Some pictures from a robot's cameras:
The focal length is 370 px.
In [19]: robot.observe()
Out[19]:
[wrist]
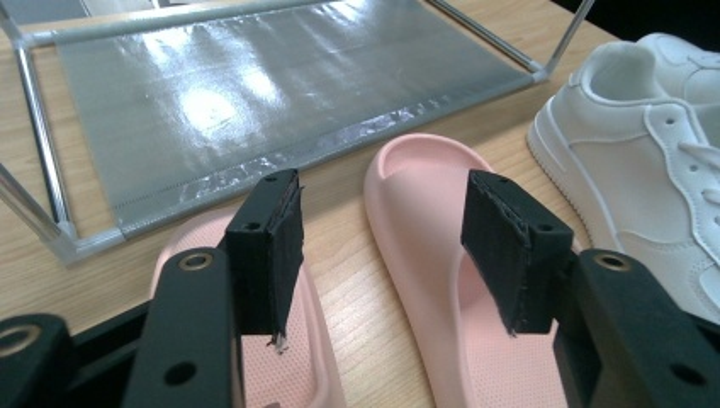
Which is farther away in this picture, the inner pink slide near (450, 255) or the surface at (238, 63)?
The surface at (238, 63).
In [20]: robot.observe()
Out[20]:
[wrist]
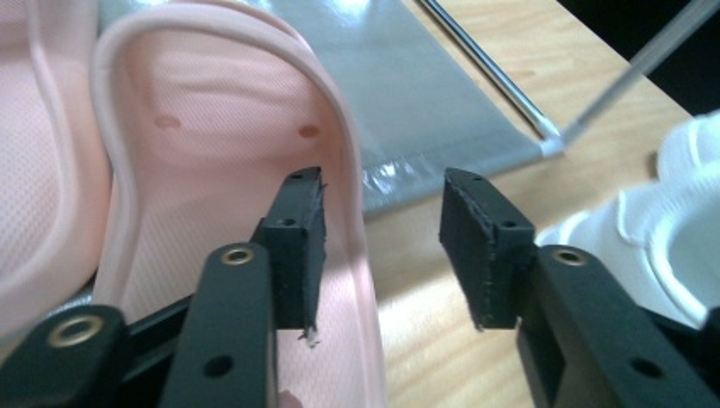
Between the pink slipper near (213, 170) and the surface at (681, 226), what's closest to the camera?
The surface at (681, 226).
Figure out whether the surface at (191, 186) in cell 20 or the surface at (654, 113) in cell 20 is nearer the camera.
The surface at (191, 186) in cell 20.
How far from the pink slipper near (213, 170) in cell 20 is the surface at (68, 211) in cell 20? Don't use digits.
Five centimetres.
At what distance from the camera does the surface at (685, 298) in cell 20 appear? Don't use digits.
Eleven centimetres.
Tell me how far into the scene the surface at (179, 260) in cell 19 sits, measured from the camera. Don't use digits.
Eight centimetres.
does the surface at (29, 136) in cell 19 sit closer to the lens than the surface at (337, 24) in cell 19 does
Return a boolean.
True
